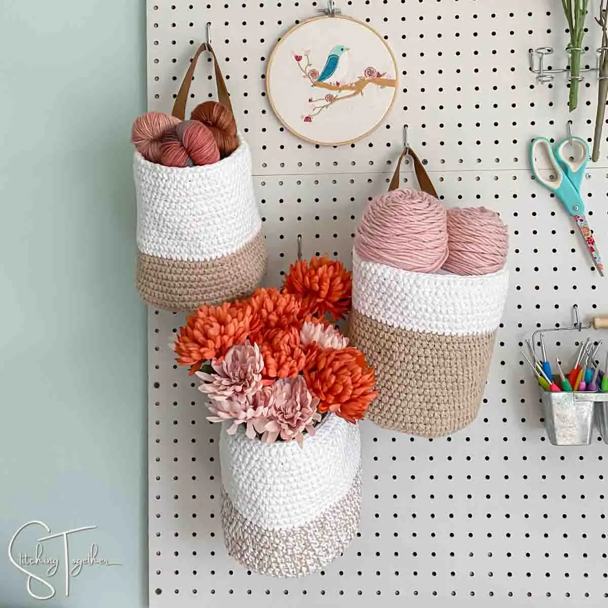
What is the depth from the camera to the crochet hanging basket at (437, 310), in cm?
71.8
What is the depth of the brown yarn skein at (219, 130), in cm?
75.2
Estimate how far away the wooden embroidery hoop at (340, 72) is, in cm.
86.0
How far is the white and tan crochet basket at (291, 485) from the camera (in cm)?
72.1
